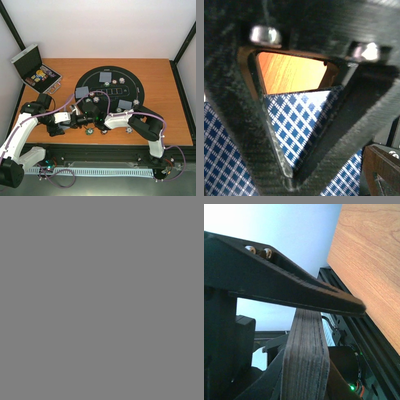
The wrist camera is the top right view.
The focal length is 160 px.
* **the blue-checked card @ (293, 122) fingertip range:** 1.8in
